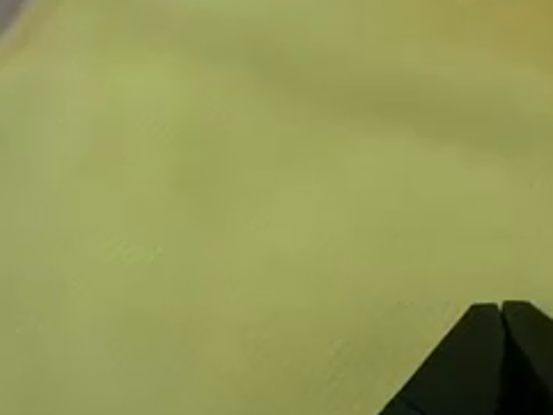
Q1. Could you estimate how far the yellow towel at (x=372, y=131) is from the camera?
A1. 13.4 cm.

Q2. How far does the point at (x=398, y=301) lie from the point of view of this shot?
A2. 12.2 cm.

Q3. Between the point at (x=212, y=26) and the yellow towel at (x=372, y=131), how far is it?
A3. 3.9 cm.

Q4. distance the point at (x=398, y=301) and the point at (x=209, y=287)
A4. 3.3 cm.

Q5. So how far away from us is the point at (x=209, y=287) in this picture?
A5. 13.2 cm.

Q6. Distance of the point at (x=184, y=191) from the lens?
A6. 14.0 cm.

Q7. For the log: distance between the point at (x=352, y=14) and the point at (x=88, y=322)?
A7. 7.3 cm.

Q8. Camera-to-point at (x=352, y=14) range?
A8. 14.2 cm.

